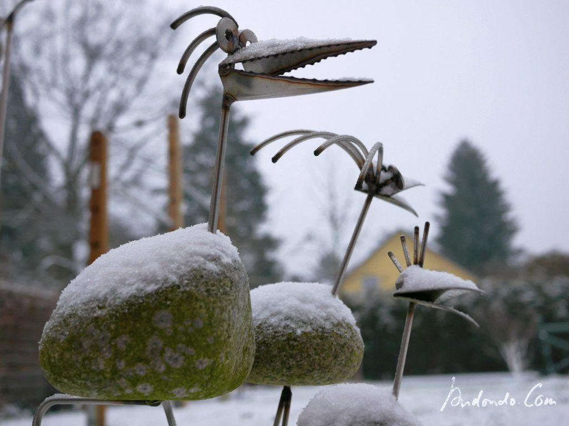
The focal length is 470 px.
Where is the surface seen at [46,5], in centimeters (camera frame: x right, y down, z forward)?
(-246, -215, 488)

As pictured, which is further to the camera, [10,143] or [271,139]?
[10,143]

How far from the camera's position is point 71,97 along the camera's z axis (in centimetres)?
507

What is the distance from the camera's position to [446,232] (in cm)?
1267

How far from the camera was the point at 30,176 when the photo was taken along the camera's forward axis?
4922mm

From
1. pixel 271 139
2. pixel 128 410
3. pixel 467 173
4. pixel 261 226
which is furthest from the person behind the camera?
pixel 467 173

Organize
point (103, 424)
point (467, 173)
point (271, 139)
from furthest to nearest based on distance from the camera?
point (467, 173) > point (103, 424) > point (271, 139)

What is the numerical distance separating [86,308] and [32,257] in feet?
22.4

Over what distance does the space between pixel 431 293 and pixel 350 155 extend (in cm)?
24

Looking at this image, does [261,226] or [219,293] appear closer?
[219,293]

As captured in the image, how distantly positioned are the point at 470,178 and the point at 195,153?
859 cm

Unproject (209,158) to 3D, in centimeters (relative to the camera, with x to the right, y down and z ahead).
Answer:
(-122, -90, 773)

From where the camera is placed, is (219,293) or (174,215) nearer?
(219,293)

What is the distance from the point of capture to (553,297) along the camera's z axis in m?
4.98

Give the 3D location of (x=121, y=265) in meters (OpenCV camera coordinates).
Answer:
(-0.16, 0.05, 0.46)

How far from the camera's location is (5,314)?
3275mm

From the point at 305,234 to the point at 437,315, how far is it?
220 centimetres

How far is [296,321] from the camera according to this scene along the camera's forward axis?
0.59 meters

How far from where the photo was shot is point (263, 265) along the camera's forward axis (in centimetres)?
719

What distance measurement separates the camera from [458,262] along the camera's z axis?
482 inches

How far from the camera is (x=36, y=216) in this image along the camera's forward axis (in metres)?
5.30

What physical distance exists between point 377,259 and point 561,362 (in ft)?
11.8

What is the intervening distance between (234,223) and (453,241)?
7.95 meters
